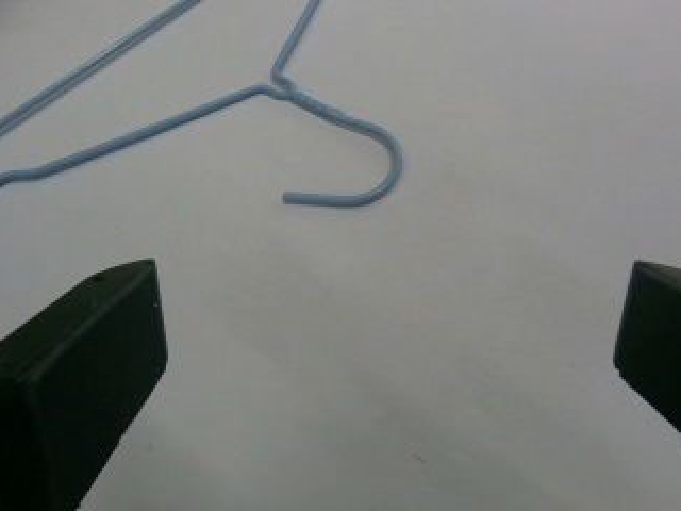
From the lens, the surface at <333, 311> is about 7.4 in away.
In the depth comparison of the surface at <277, 169> and the surface at <279, 326>, the closer one is the surface at <279, 326>.
The z-distance from the camera to the surface at <256, 199> is 8.7 in.
Measured from the camera, the surface at <90, 199> is 9.1 in away.
The surface at <558, 143> has a depth from the camera of 8.7 in.
From where the picture was taken, the surface at <254, 135> is about 9.5 in away.
The 3D distance between the surface at <90, 199> and the surface at <558, 143> comes to 9.1 in.
